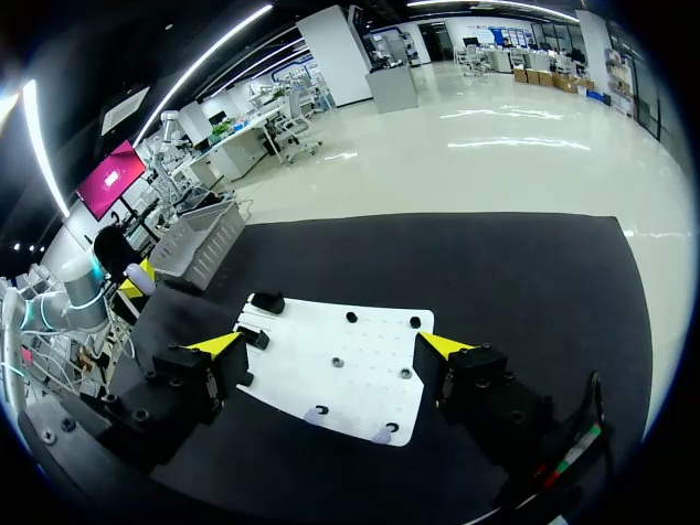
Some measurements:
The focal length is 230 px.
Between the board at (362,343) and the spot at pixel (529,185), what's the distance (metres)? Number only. 1.778
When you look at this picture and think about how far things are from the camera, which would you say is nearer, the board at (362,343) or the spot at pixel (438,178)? board at (362,343)
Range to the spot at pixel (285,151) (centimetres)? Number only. 334.2
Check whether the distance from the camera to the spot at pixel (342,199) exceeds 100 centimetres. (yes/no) yes
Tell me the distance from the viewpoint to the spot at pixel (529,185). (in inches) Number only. 50.2
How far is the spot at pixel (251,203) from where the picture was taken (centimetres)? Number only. 258.0
